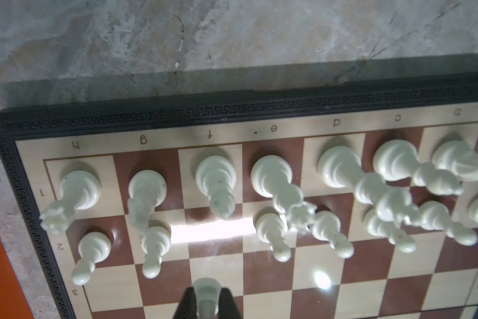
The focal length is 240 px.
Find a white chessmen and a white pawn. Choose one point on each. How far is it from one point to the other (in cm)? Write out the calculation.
White chessmen: at (79, 188), depth ≈ 10.9 cm
White pawn: at (95, 245), depth ≈ 12.4 cm
Offset in the image plane ≈ 2.9 cm
Depth offset = 12.4 − 10.9 = 1.5 cm
Total distance = √(offset in the image plane² + depth offset²) = √(2.9² + 1.5²) = 3.3 cm
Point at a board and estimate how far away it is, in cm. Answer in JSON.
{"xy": [396, 312], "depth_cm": 16.6}
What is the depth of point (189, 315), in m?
0.077
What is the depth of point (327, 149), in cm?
12.0
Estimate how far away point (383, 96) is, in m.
0.114
